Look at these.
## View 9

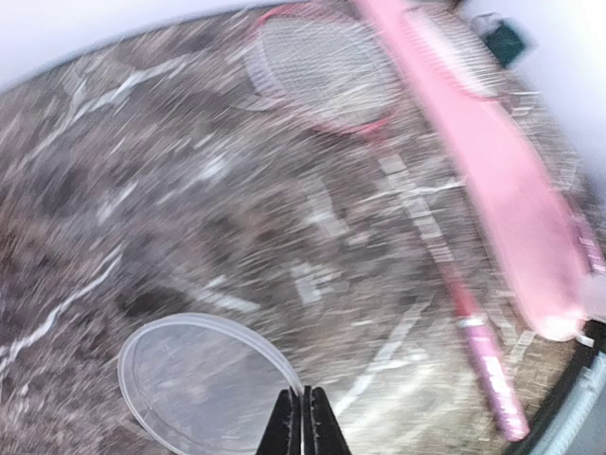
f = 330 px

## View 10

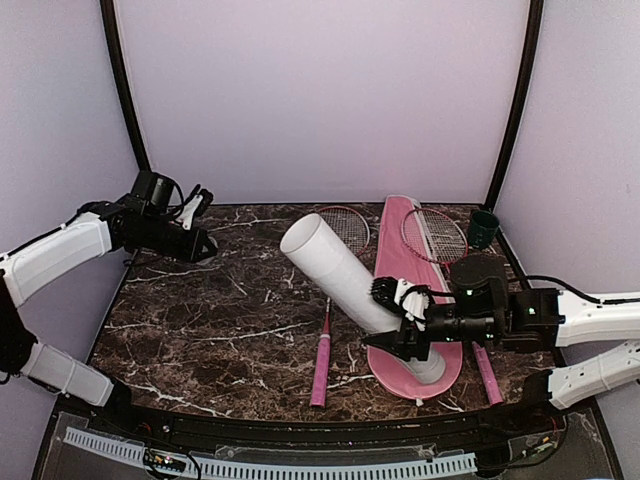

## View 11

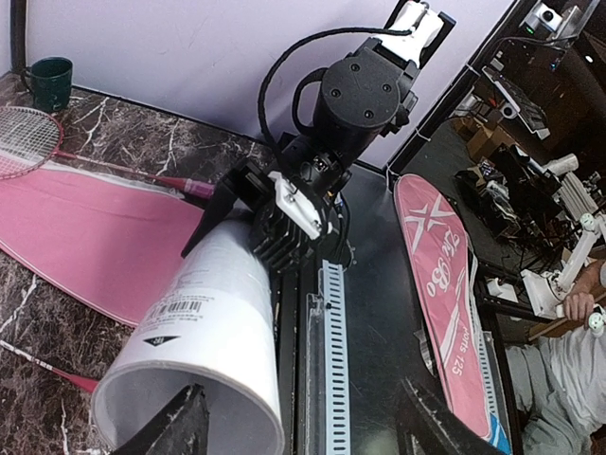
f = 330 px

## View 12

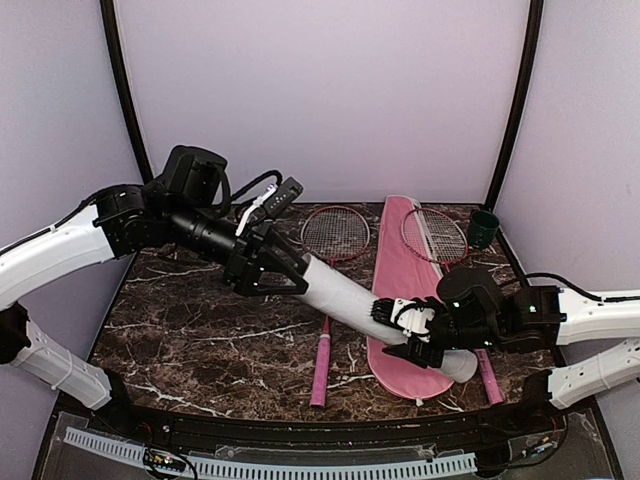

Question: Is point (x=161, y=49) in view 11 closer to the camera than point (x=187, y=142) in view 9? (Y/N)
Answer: N

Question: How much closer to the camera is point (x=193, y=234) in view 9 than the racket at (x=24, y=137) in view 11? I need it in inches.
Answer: 5.6 inches

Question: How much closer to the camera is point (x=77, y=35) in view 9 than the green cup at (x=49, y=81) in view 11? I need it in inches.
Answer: 4.8 inches

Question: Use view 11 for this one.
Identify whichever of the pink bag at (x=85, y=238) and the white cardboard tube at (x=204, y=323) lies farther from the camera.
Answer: the pink bag

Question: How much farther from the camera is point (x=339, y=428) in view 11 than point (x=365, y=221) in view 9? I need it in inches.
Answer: 2.1 inches

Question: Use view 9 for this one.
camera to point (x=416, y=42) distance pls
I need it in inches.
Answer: ~18.0 inches

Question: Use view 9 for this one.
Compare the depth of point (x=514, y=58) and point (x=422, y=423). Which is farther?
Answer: point (x=514, y=58)

